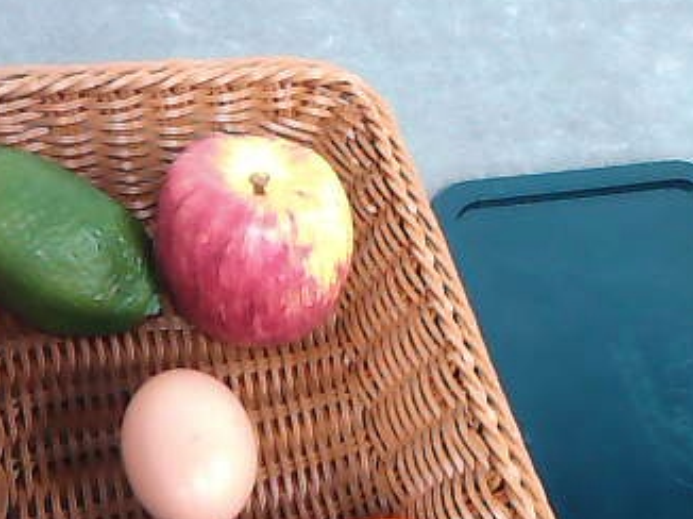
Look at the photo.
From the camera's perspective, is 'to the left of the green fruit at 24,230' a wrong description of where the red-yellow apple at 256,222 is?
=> yes
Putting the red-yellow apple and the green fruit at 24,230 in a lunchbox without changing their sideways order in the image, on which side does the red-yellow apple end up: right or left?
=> right
